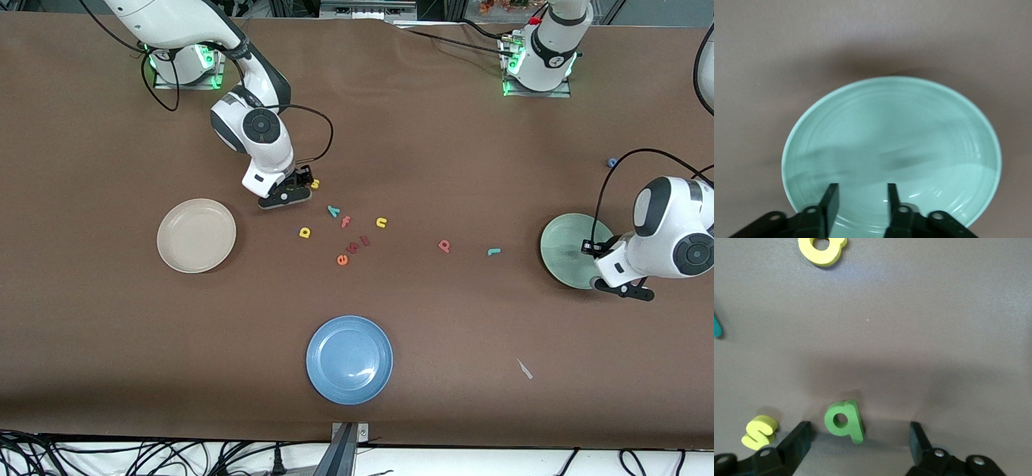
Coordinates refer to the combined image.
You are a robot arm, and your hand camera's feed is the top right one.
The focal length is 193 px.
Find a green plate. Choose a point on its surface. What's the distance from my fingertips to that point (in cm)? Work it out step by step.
Where the fingertips would meet: at (862, 193), depth ≈ 16.4 cm
Green plate: at (893, 129), depth ≈ 17.6 cm
Forward = object depth - fingertip depth = 17.6 - 16.4 = 1.2 cm
Right of the fingertips ≈ 2.7 cm
Down from the fingertips ≈ -5.5 cm
Distance = √(forward² + right² + down²) = √(1.2² + 2.7² + (-5.5)²) = 6.2 cm
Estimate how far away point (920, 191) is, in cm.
20.3
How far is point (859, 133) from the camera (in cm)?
17.7
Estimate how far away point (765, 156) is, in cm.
19.1
